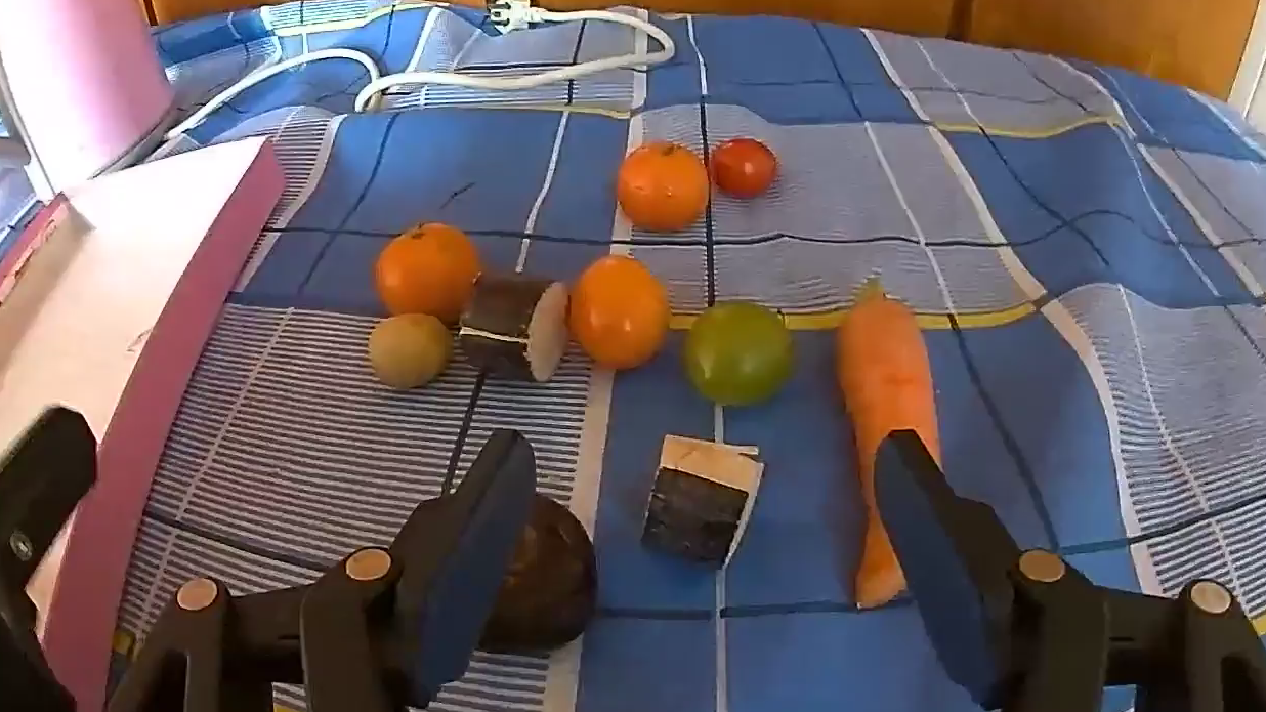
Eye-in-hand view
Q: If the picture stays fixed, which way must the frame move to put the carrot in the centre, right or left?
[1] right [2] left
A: [1]
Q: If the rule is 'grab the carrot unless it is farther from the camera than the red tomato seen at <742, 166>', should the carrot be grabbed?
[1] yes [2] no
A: [1]
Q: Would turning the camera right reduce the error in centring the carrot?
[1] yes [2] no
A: [1]
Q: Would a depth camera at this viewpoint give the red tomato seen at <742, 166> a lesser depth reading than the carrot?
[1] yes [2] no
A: [2]
